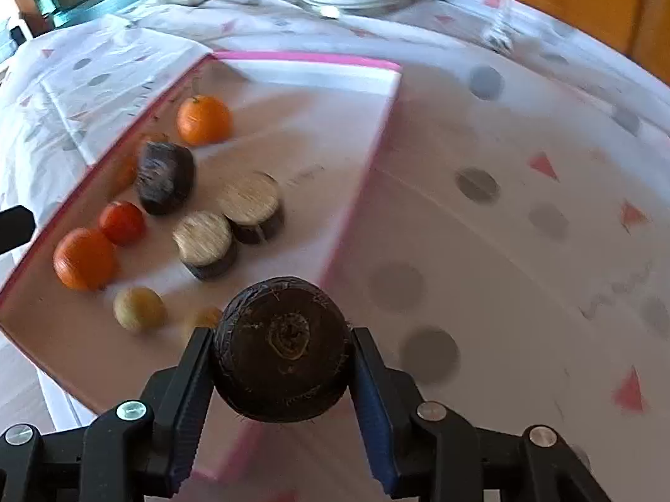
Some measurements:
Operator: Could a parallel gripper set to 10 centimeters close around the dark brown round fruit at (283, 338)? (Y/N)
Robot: Y.
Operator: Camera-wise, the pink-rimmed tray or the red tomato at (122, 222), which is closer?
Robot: red tomato
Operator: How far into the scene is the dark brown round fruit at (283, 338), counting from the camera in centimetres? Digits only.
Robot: 10.5
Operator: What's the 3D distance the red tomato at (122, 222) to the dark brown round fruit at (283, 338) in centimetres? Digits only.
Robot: 16.5
